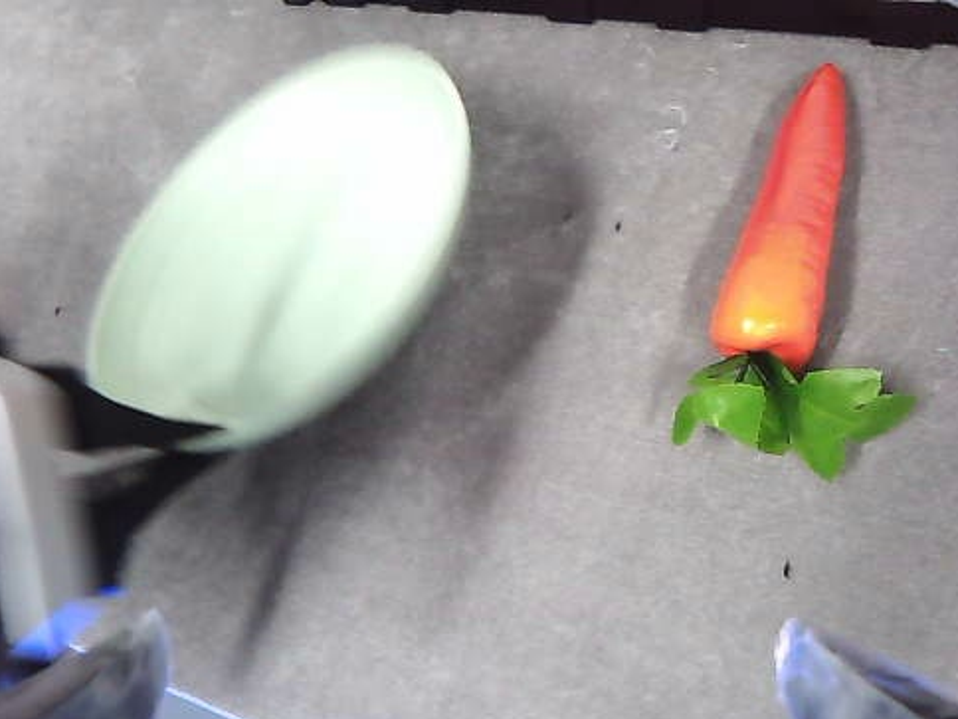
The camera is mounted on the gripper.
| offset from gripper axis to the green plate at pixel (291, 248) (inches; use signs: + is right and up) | (-3, 1) |
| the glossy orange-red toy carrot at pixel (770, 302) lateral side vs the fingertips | right |
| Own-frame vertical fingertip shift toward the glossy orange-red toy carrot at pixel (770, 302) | up |
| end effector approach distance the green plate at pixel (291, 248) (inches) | 12 |
